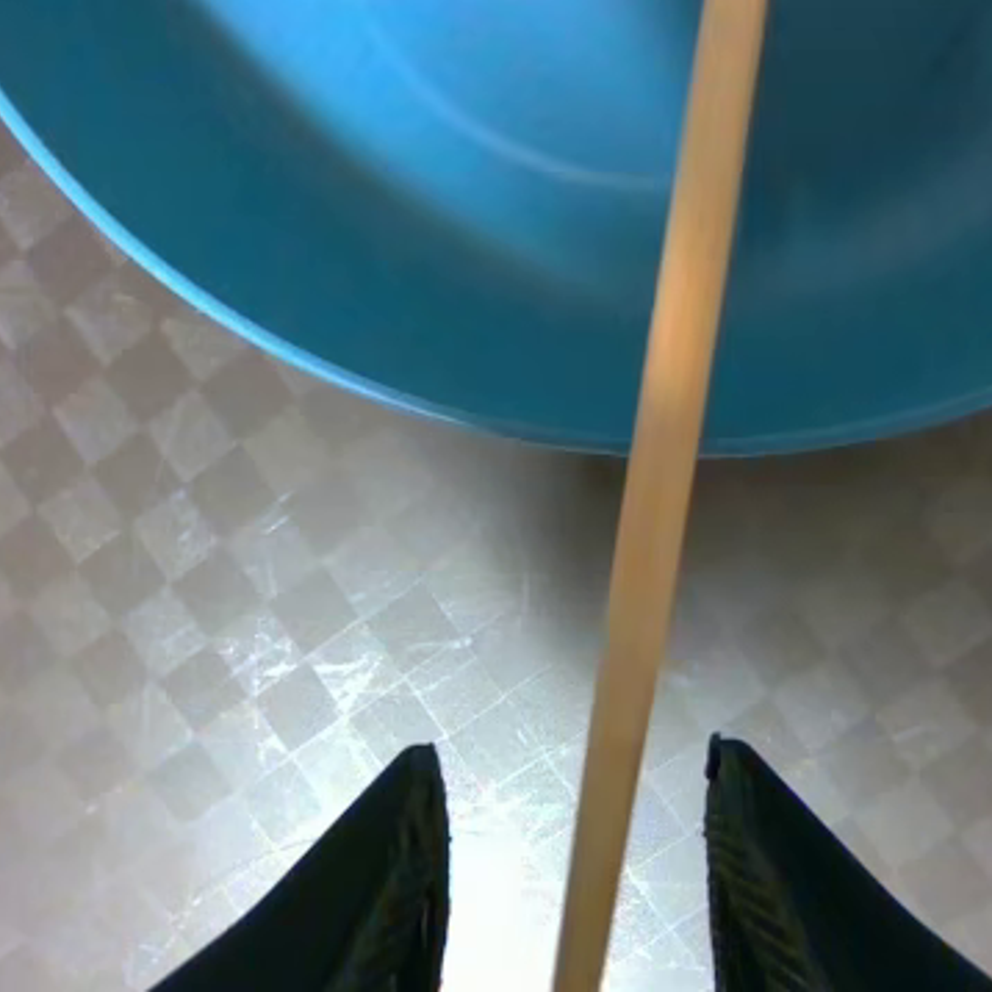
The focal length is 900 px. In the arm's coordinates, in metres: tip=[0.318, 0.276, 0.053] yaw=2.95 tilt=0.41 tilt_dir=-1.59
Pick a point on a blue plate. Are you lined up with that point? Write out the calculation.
Blue plate: at (372, 187)
Going straight down, the gripper lands at: (583, 685)
Error right in the picture ≈ -0.034 m
Error up in the picture ≈ 0.082 m
Picture right, in the arm's axes = (cos(yaw), sin(yaw)) = (cos(2.95), sin(2.95)) = (-0.982, 0.190)
Picture up, in the arm's axes = (-sin(yaw), cos(yaw)) = (-0.190, -0.982)
Move = error right × picture right + error up × picture up = -0.034 × (-0.982, 0.190) + 0.082 × (-0.190, -0.982) = (0.018, -0.087) m
Target = tip + move = (0.318, 0.276) + (0.018, -0.087) = (0.336, 0.189) m
Length of the move = √(0.018² + (-0.087)²) = 0.089 m
Lined up (within 0.02 m)? 0.089 ≥ 0.02, so no
